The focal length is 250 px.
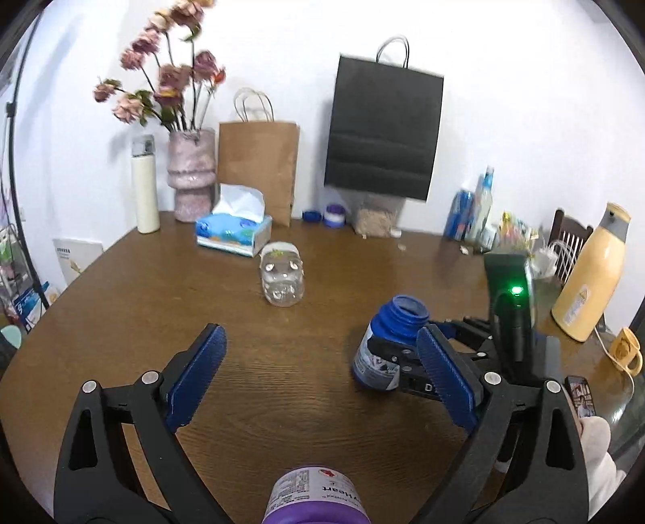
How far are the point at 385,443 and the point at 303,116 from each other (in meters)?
0.68

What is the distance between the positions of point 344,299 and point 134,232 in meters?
0.53

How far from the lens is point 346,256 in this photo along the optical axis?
52.8 cm

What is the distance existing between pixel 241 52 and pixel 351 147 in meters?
0.41

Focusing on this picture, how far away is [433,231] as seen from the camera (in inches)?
29.91

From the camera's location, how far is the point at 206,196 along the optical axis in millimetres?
582

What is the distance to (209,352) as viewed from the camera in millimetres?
92

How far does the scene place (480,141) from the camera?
60.8 centimetres

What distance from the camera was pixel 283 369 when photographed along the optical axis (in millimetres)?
260

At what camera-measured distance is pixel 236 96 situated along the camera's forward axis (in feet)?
1.74

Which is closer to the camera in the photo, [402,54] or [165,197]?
[402,54]

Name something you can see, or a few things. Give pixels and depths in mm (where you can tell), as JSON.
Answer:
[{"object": "purple-lidded bottle", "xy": [315, 498]}, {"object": "tissue box", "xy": [234, 233], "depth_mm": 448}, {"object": "clear plastic bottle", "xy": [281, 277]}, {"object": "bare table", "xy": [161, 306], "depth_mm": 308}, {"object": "blue jar", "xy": [390, 324], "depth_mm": 218}]

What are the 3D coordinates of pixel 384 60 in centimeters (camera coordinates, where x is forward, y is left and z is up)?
(49.9, -17.0, 52.6)

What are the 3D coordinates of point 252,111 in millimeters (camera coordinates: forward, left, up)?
(555, 180, 381)

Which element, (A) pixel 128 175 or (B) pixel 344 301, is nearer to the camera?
(B) pixel 344 301

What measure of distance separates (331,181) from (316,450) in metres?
0.51

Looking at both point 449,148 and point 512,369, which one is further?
point 449,148

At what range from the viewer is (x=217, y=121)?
0.56m
